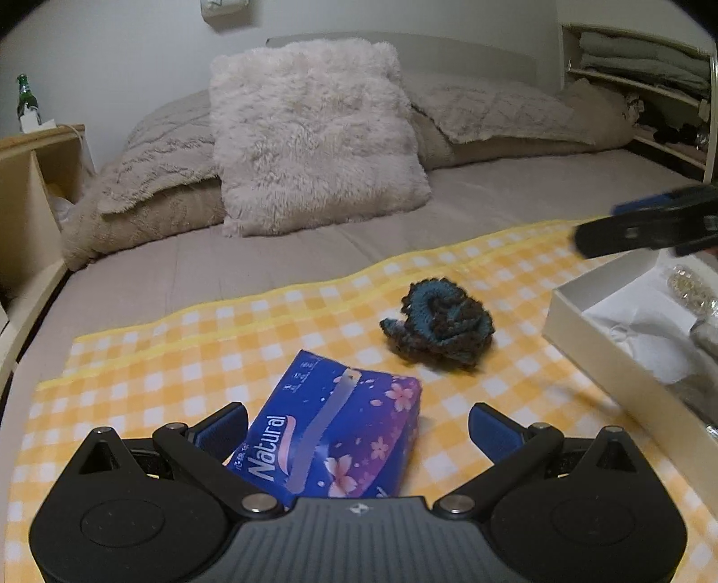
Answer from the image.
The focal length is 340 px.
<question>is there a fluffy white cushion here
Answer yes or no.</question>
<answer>yes</answer>
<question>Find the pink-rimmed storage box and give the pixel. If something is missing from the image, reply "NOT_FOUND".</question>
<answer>NOT_FOUND</answer>
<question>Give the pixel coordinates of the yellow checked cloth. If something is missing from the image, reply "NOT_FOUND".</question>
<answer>column 180, row 359</answer>
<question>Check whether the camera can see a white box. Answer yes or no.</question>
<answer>yes</answer>
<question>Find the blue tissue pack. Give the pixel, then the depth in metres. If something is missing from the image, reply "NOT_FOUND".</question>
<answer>column 334, row 437, 0.157 m</answer>
